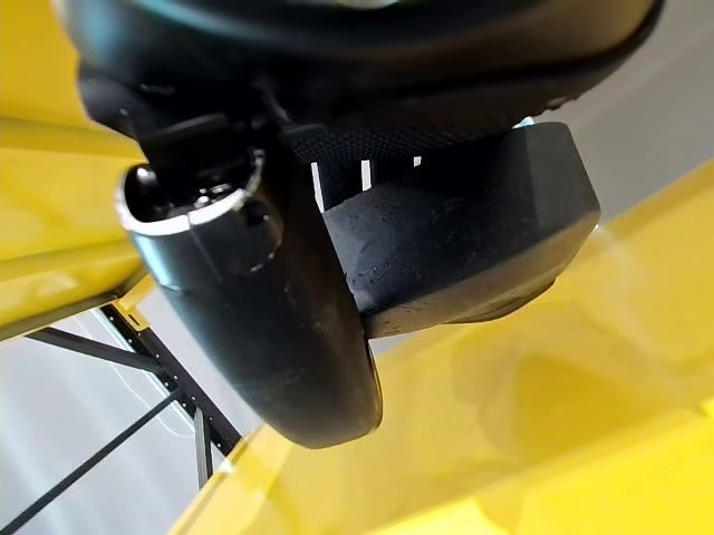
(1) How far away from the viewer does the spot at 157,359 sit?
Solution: 72.9 cm.
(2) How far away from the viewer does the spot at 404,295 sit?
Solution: 7.5 cm.
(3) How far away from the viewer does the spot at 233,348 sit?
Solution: 6.2 cm.
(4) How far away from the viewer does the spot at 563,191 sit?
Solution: 7.5 cm.
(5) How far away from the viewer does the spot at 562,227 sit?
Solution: 7.2 cm.
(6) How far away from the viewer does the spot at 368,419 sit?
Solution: 8.4 cm.
